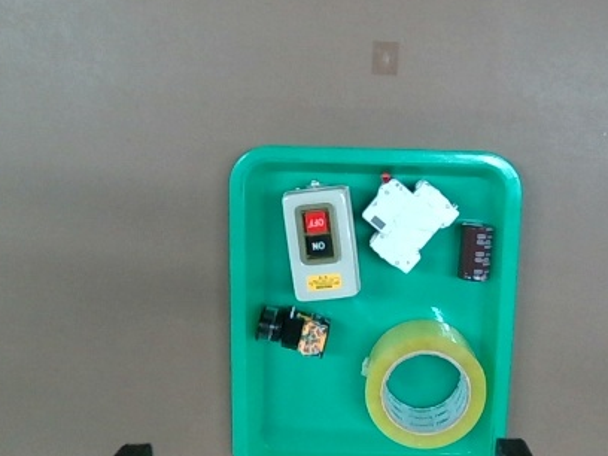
Suppose the tape and a cup placed at the exact middle of the image trade positions. Which way does the cup travel, right or left? right
Would the gripper need to open wider for the green tray at (304, 429) than for the tape? yes
Which side edge, left or right, could the tape reach only after the longer sideways trip? left
The green tray at (304, 429) is bigger than the tape in real life: false or true? true
